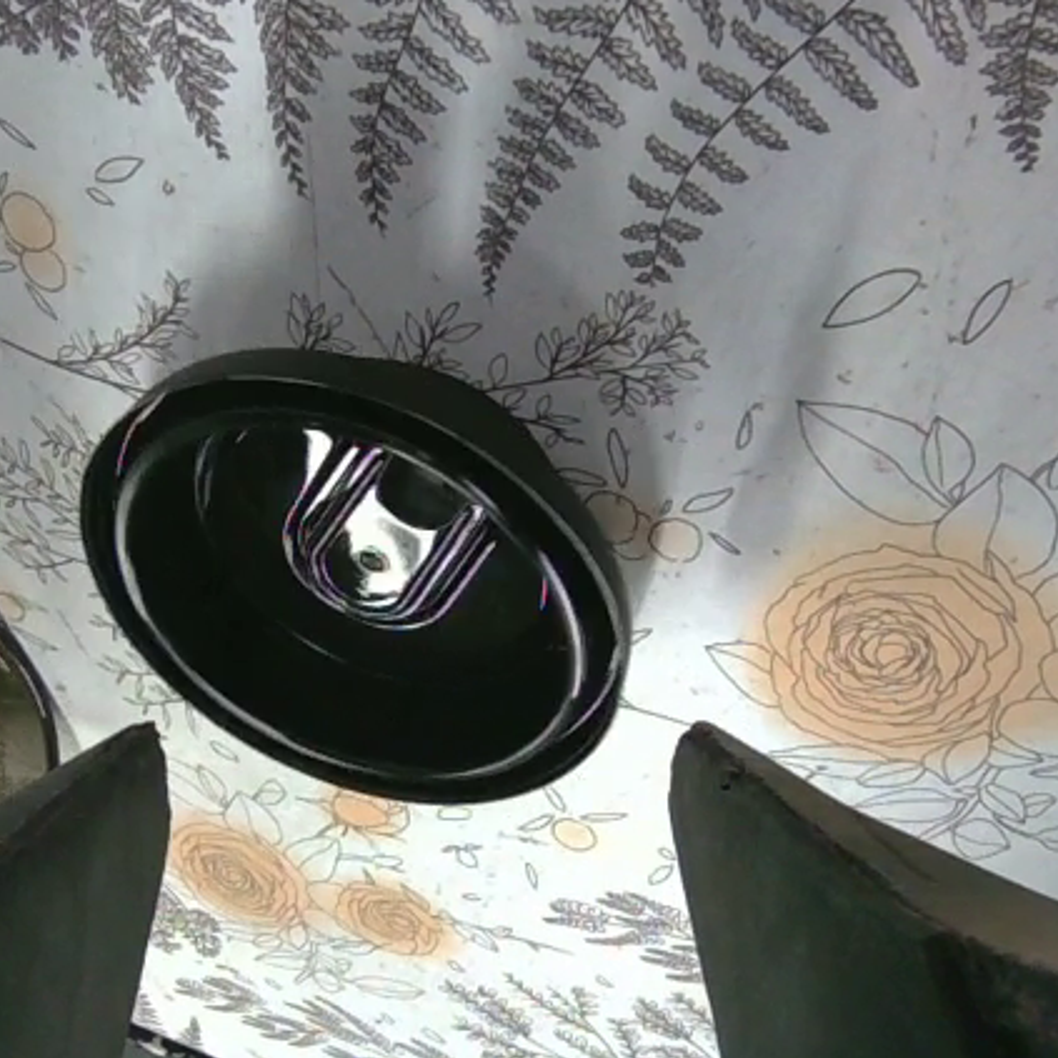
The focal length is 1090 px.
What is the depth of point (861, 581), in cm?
16.0
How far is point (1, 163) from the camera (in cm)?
16.9
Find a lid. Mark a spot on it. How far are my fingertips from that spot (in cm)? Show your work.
Where the fingertips would meet: pixel (417, 746), depth ≈ 14.9 cm
Lid: pixel (348, 556), depth ≈ 18.0 cm
Forward = object depth − fingertip depth = 18.0 − 14.9 = 3.1 cm
Right of the fingertips ≈ -1.1 cm
Down from the fingertips ≈ -2.8 cm
Distance = √(forward² + right² + down²) = √(3.1² + (-1.1)² + (-2.8)²) = 4.3 cm
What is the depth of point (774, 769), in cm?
12.2
